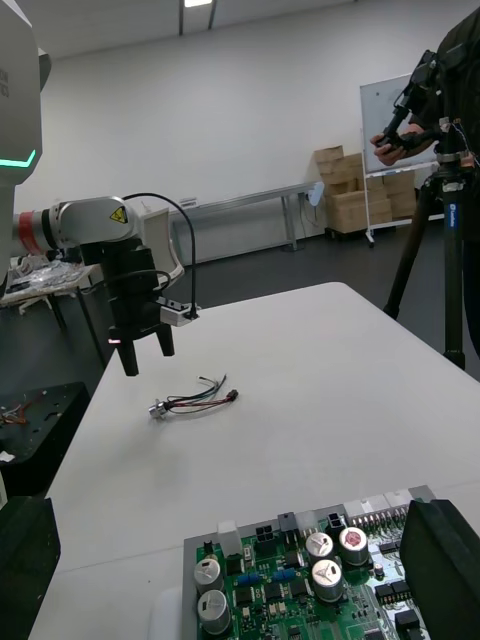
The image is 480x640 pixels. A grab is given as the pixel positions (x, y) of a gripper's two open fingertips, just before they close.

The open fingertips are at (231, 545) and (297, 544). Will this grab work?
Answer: No

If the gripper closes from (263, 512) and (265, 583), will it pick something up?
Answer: Yes

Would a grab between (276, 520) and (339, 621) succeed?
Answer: No

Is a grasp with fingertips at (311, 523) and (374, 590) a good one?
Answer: No

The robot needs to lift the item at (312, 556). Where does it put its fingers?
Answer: [[294, 576], [383, 551]]

